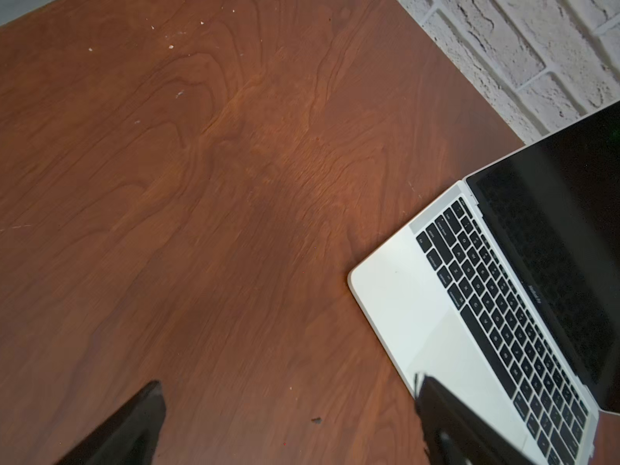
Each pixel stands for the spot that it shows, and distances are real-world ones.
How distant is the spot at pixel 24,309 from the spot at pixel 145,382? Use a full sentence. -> Taking depth into account, the spot at pixel 145,382 and the spot at pixel 24,309 are 7.1 cm apart.
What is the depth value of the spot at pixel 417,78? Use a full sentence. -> The distance between the lens and the spot at pixel 417,78 is 35.7 cm.
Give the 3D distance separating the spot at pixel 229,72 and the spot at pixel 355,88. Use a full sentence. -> distance from the spot at pixel 229,72 to the spot at pixel 355,88 is roughly 13.9 cm
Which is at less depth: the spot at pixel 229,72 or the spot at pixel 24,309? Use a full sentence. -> For the spot at pixel 229,72 versus the spot at pixel 24,309, closer to the camera is the spot at pixel 24,309.
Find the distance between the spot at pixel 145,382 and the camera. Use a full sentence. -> Relative to the camera, the spot at pixel 145,382 sits at a depth of 14.0 cm.
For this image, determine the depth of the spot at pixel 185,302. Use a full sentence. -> In this image, the depth of the spot at pixel 185,302 is roughly 16.0 cm.
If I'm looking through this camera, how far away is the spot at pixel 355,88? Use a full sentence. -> From the lens, the spot at pixel 355,88 is about 29.2 cm away.
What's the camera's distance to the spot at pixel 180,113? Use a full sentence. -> The camera is separated from the spot at pixel 180,113 by 19.2 cm.
